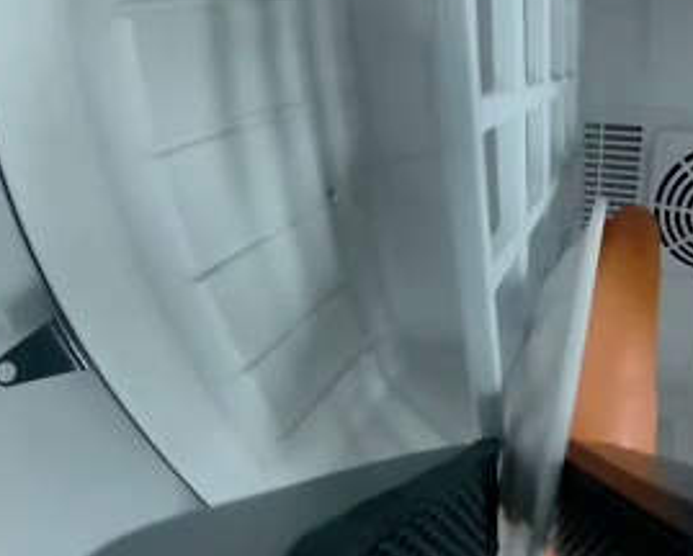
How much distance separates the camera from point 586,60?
16.0cm

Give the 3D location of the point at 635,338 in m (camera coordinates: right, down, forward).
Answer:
(0.091, 0.023, 0.102)

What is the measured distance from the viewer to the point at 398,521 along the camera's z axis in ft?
0.228

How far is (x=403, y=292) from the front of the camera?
327 millimetres

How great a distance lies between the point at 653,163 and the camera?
161 mm

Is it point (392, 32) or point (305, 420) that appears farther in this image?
point (305, 420)

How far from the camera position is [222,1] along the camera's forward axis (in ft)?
0.619

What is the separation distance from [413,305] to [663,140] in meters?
0.230

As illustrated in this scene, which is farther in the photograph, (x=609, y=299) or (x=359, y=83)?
(x=359, y=83)

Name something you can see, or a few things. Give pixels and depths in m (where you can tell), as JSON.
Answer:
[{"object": "plate", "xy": [547, 389], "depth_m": 0.091}, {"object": "white wire shelf", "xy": [501, 106]}]

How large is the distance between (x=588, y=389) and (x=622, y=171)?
0.483 ft

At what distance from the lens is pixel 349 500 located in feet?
0.256

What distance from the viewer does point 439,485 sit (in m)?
0.083

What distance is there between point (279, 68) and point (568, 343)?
220 millimetres

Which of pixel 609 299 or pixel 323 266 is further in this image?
pixel 323 266

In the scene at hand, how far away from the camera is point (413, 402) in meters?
0.324

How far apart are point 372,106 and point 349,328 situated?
164 mm

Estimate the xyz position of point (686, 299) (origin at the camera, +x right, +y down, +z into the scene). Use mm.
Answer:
(213, 19, 185)
